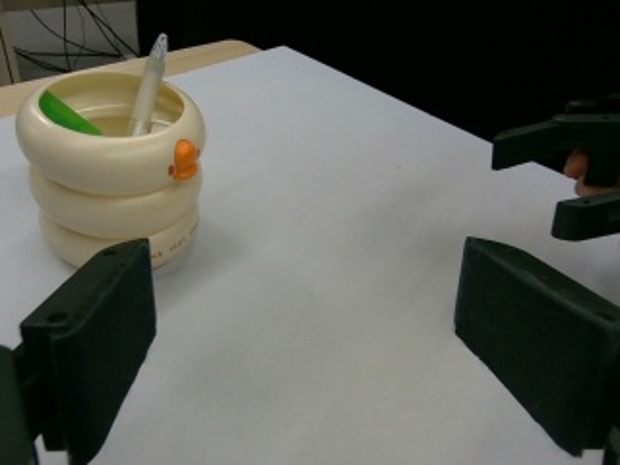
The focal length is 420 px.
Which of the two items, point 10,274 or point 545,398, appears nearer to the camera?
point 545,398

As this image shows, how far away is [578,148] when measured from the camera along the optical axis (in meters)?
0.280

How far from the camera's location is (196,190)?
0.257 meters

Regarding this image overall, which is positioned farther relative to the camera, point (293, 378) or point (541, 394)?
point (293, 378)

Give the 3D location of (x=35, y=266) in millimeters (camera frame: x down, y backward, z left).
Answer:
(21, -250, 173)

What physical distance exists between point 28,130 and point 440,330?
27.6 cm

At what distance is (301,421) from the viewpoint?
0.729 feet

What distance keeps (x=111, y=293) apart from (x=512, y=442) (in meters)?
0.252

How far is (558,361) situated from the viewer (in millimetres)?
76

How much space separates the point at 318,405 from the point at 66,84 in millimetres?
236

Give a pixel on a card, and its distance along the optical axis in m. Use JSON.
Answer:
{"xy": [68, 113], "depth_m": 0.231}

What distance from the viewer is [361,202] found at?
1.255ft

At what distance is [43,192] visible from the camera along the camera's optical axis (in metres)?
0.220

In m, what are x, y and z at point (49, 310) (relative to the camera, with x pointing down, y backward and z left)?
(0.013, -0.064, 0.042)

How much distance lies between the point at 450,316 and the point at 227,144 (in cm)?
25.1

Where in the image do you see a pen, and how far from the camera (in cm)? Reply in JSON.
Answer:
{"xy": [150, 86], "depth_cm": 24.5}

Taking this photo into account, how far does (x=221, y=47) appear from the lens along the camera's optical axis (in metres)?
0.625

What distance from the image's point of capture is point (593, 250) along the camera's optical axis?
410 millimetres

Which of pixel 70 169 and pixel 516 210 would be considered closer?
pixel 70 169
